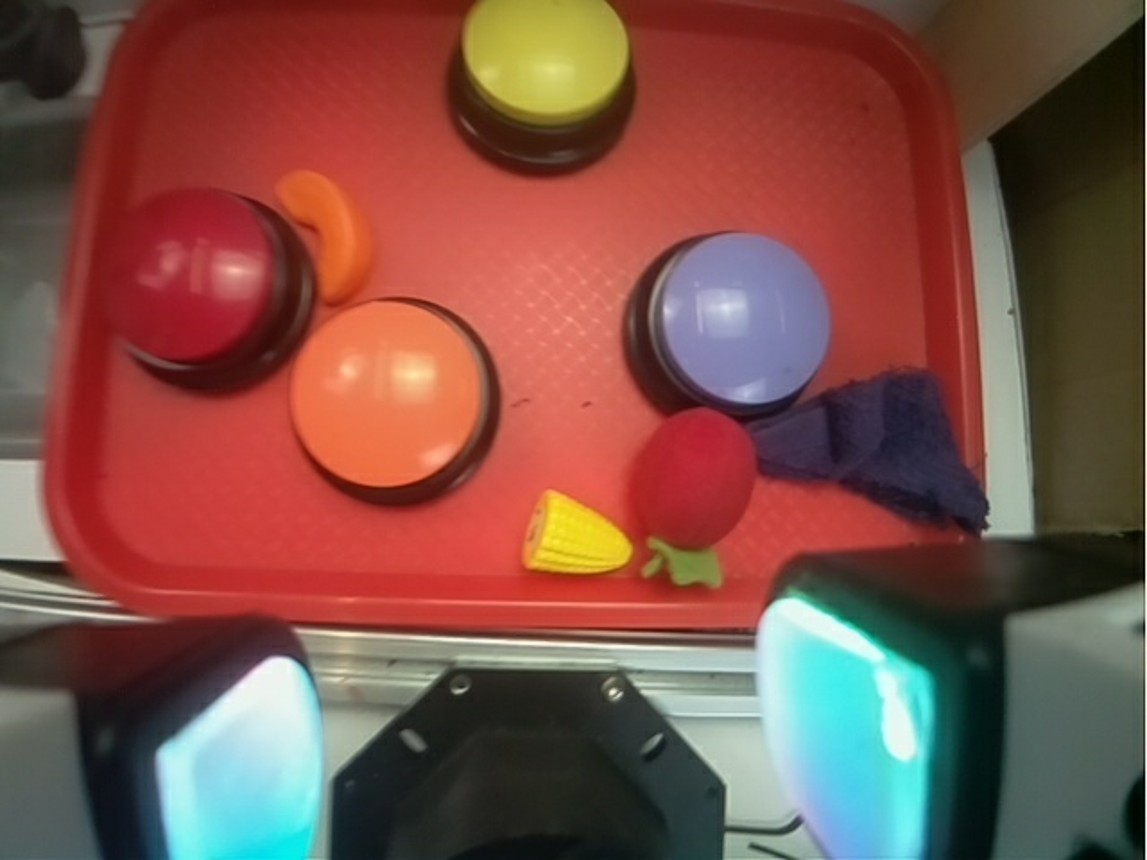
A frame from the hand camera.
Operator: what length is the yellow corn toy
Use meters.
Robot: 0.040 m
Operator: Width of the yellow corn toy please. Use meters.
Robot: 0.027 m
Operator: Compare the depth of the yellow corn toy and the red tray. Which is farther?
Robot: The red tray
